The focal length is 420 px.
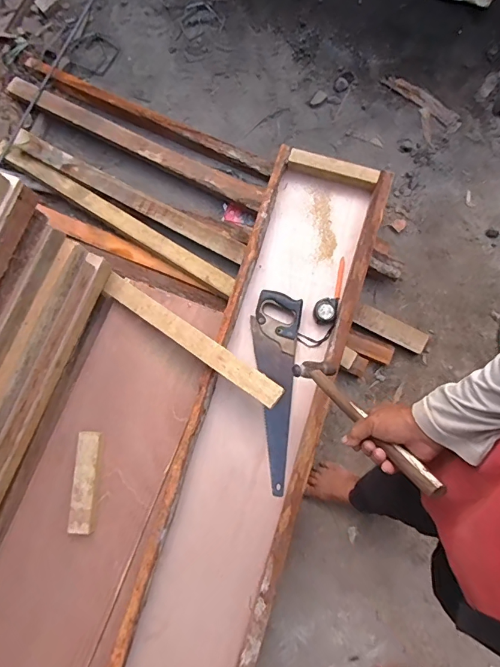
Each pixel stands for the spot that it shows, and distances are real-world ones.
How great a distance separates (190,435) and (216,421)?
0.076 metres

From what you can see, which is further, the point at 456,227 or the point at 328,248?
the point at 456,227

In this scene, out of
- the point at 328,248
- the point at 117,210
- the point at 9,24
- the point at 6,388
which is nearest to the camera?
the point at 6,388

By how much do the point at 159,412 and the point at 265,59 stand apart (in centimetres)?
125.2

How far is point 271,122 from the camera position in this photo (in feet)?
4.698

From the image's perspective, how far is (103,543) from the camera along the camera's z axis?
1.048 meters

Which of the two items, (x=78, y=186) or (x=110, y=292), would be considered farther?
(x=78, y=186)

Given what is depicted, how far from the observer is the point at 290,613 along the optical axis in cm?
116.2

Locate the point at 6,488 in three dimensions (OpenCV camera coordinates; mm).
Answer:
(-579, 368, 1020)

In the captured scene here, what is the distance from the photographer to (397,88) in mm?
1385

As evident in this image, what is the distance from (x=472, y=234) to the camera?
132.9cm

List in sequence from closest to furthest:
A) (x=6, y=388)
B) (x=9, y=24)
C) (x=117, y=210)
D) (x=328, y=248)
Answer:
1. (x=6, y=388)
2. (x=328, y=248)
3. (x=117, y=210)
4. (x=9, y=24)

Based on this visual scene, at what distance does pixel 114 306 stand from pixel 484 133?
130.6 centimetres

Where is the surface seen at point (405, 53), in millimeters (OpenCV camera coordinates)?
(514, -926, 1378)

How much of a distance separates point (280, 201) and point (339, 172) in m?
0.170

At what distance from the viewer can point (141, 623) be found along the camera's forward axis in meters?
0.986

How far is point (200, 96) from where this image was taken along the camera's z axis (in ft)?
4.841

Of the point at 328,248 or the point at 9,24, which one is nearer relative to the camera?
the point at 328,248

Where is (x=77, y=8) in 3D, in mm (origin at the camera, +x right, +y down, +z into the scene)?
(-633, -1197, 1519)

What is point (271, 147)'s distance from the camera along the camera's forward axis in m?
1.416

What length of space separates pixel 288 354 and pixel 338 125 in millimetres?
846

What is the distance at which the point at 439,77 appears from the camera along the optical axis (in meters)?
1.380

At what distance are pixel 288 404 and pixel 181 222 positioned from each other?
647 millimetres
